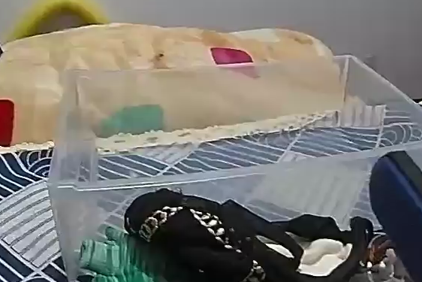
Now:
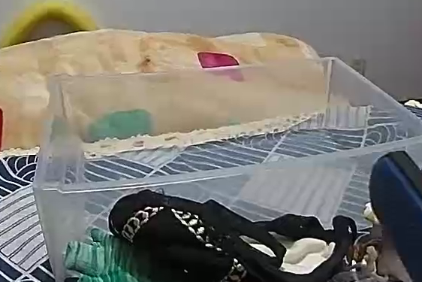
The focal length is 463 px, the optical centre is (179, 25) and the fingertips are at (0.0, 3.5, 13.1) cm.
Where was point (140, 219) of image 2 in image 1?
[158, 218]
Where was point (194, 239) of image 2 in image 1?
[213, 240]
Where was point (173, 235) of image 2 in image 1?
[192, 236]
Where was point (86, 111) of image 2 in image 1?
[99, 106]
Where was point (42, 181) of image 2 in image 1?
[57, 178]
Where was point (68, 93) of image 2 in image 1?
[82, 87]
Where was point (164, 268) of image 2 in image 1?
[181, 268]
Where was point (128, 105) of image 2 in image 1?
[141, 100]
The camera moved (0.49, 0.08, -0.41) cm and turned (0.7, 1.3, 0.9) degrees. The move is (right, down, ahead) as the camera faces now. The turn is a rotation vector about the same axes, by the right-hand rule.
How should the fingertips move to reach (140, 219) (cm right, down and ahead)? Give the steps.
Same point in image 1: (158, 218)
Lens distortion: too large to triangulate
Depth: about 18.9 cm
Right of the camera: about -1.7 cm
Down from the camera: about 8.5 cm
From the fingertips = (right, down, depth) - fingertips = (-1.7, 8.5, 18.9) - (0.0, 3.5, 13.1) = (-1.7, 5.0, 5.8) cm
Between the fingers? no
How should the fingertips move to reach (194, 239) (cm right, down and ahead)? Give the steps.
Same point in image 1: (213, 240)
Lens distortion: too large to triangulate
Depth: about 18.0 cm
Right of the camera: about 0.6 cm
Down from the camera: about 9.0 cm
From the fingertips = (right, down, depth) - fingertips = (0.6, 9.0, 18.0) - (0.0, 3.5, 13.1) = (0.6, 5.5, 4.9) cm
Between the fingers? no
